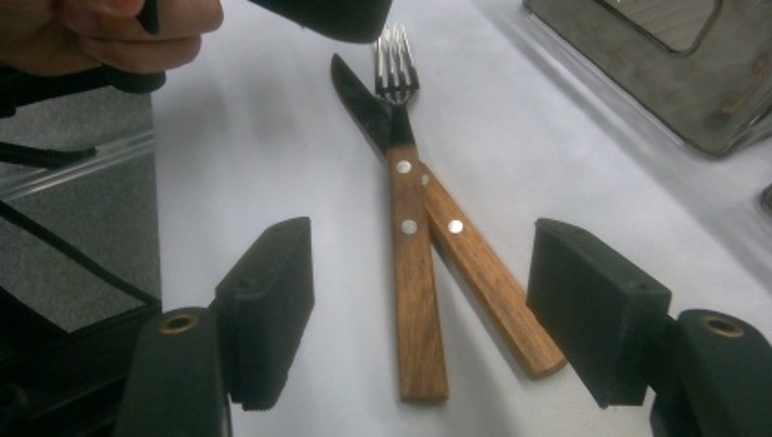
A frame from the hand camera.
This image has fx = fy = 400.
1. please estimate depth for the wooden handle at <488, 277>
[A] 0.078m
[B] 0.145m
B
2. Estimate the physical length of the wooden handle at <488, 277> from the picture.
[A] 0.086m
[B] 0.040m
A
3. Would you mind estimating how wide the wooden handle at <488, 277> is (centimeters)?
1.4cm.
